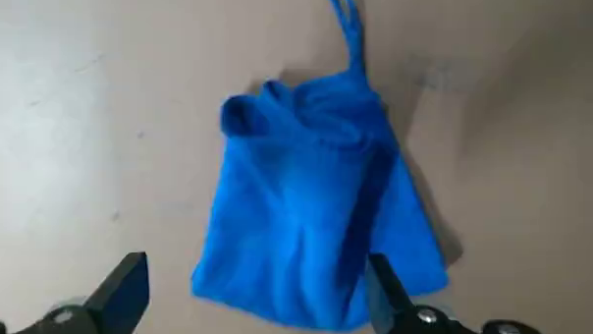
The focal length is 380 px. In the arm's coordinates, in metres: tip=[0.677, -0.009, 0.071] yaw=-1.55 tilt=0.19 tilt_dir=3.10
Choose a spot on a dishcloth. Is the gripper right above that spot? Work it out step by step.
Dishcloth: at (307, 211)
Where the gripper would land: (265, 196)
Gap right in the picture ≈ 0.023 m
Gap up in the picture ≈ -0.004 m
Picture right, in the arm's axes = (cos(yaw), sin(yaw)) = (cos(-1.55), sin(-1.55)) = (0.021, -1.000)
Picture up, in the arm's axes = (-sin(yaw), cos(yaw)) = (1.000, 0.021)
Move = gap right × picture right + gap up × picture up = 0.023 × (0.021, -1.000) + (-0.004) × (1.000, 0.021) = (-0.004, -0.023) m
Target = tip + move = (0.677, -0.009) + (-0.004, -0.023) = (0.673, -0.032) m
Length of the move = √((-0.004)² + (-0.023)²) = 0.023 m
Lined up (within 0.02 m)? 0.023 ≥ 0.02, so no
